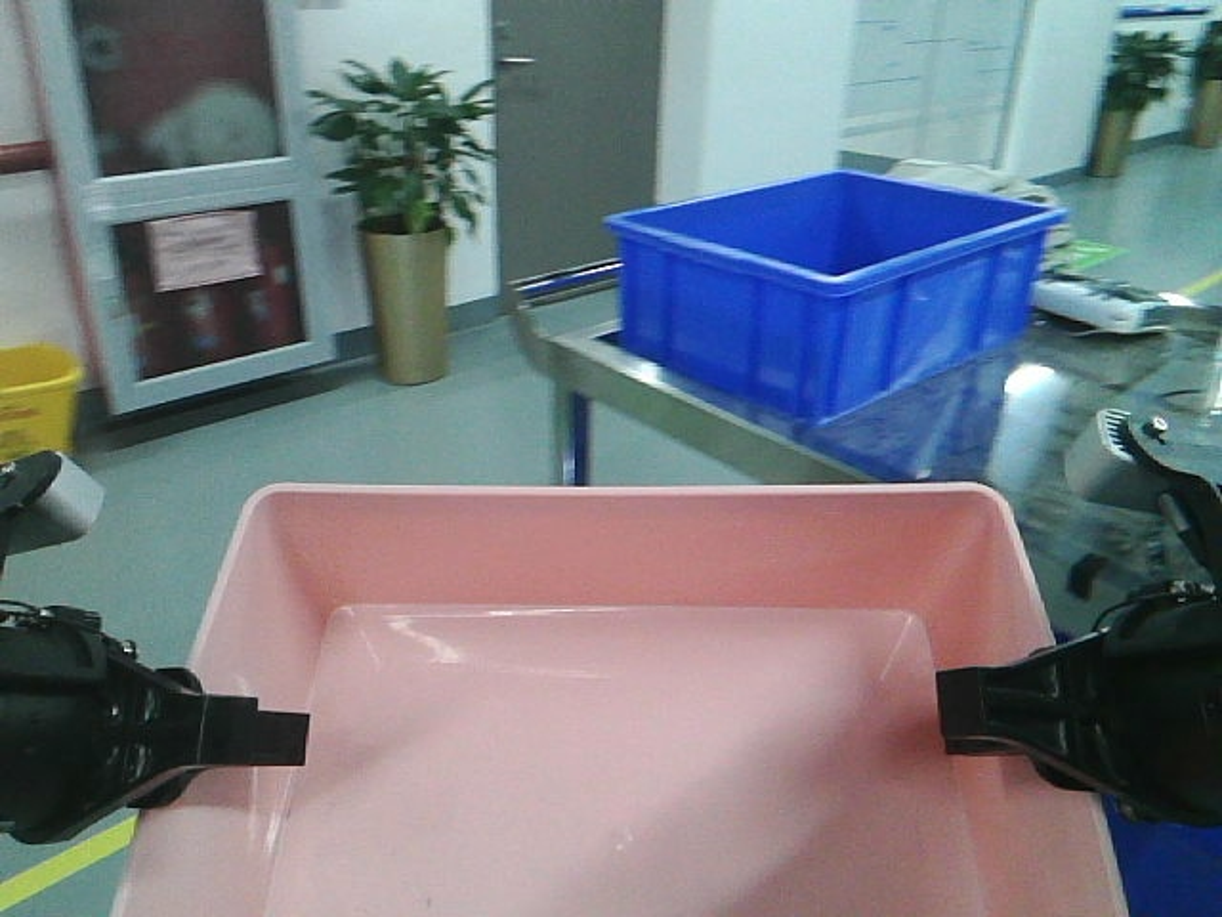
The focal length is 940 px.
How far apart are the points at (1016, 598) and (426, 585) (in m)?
0.267
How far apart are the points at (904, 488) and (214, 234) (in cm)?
290.6
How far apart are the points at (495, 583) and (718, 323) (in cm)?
66.8
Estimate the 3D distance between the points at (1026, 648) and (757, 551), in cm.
11.9
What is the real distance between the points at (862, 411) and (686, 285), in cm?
24.7
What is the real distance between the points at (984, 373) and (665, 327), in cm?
39.5
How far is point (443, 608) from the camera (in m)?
0.475
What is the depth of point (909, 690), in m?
0.448
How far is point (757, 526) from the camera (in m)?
0.413
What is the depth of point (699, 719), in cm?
44.0
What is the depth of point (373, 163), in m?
2.972
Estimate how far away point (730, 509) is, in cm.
40.4
